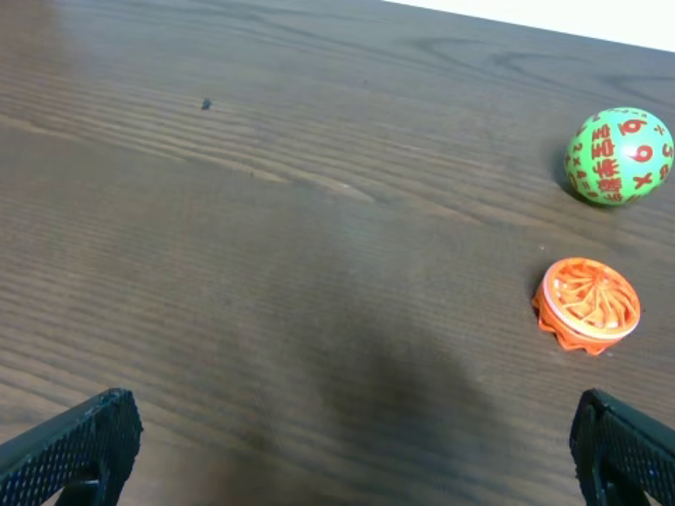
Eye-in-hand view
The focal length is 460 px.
1. What depth does the camera see point (567,390) at? Roughly is fine. Write numbers in words.
two hundred thirty-two millimetres
2. camera to point (4,139) distance pls
Roughly is fine. Write numbers in words.
three hundred thirty millimetres
3. Checking: how far is point (594,80) from my camera right now? Roughly is fine. Write numbers in words.
four hundred fifty-two millimetres
4. Compute the depth of point (139,66) in camera coordinates. Roughly is fine. Write numbers in words.
four hundred seven millimetres
5. Depth of point (588,31) from the viewer? Roughly is fine. Write numbers in words.
five hundred twenty-two millimetres
